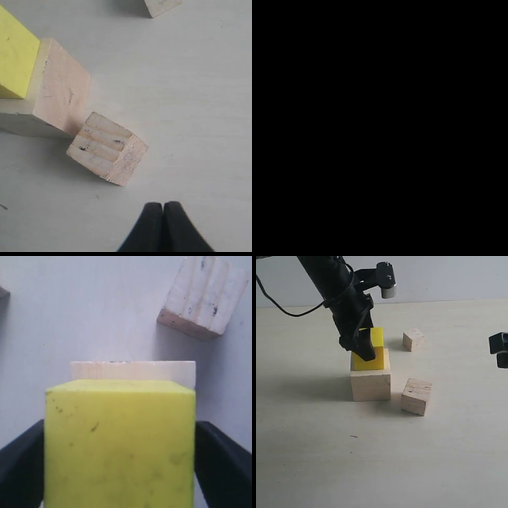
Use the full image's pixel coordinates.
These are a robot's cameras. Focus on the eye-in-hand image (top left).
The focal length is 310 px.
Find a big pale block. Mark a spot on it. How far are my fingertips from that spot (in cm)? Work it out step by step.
Where the fingertips would meet: pixel (163, 226), depth ≈ 12.0 cm
Big pale block: pixel (53, 88), depth ≈ 30.6 cm
Forward = object depth - fingertip depth = 30.6 - 12.0 = 18.6 cm
Right of the fingertips ≈ -10.5 cm
Down from the fingertips ≈ -8.3 cm
Distance = sqrt(forward^2 + right^2 + down^2) = sqrt(18.6^2 + (-10.5)^2 + (-8.3)^2) = 22.9 cm
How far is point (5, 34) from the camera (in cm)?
25.9
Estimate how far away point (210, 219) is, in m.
0.291
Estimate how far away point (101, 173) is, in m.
0.280
